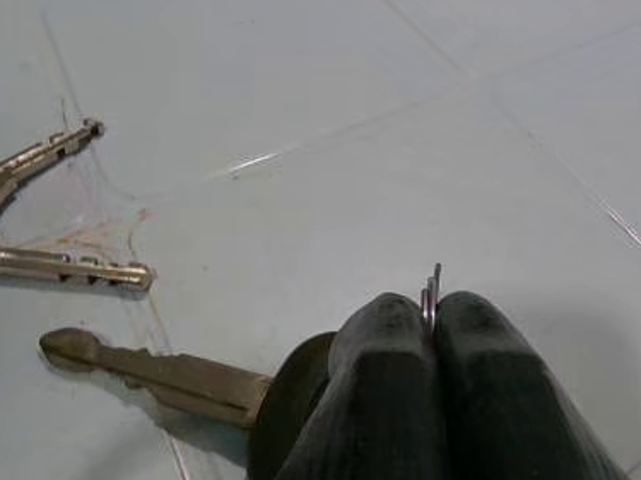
depth of the surface at (262,272): 154mm.
depth at the surface at (486,43): 237mm.
direct distance the surface at (486,43)–the surface at (123,245): 143mm.
Euclidean distance the surface at (65,479) to the surface at (262,272): 58mm.
